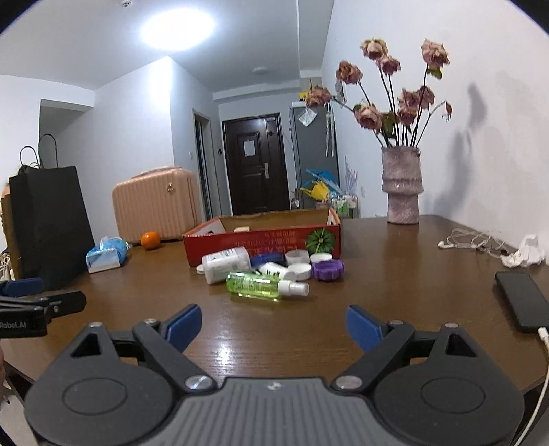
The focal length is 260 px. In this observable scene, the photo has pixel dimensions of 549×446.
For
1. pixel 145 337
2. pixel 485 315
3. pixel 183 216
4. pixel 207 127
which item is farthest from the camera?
pixel 207 127

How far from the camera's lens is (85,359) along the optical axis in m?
0.057

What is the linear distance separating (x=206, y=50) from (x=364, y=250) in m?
3.452

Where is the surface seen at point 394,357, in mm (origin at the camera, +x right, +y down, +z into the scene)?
(38, 36, 71)

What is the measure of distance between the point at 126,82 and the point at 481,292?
12.994ft

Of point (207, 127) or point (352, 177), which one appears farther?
point (207, 127)

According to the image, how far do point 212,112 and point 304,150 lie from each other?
7.683ft

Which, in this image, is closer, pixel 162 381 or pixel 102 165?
pixel 162 381

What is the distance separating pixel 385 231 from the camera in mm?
666

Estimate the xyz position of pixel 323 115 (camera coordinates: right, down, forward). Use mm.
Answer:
(612, -1678, 2963)

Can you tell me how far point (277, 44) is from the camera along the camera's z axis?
2656 millimetres

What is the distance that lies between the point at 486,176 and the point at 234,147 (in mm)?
4858

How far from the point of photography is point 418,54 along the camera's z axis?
2.183 ft

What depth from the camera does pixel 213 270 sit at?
0.431m

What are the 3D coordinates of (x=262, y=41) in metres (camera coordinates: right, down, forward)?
(-0.168, -2.647, 2.526)

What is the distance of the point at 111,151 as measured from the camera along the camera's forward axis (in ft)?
9.132

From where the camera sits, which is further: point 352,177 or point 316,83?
point 316,83

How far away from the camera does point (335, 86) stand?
7.397 feet

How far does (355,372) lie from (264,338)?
0.756ft

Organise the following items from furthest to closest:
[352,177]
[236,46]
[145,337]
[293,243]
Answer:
[236,46], [352,177], [293,243], [145,337]

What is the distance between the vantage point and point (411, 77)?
2.597 feet

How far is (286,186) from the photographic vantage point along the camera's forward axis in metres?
4.957

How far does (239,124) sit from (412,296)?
200.23 inches
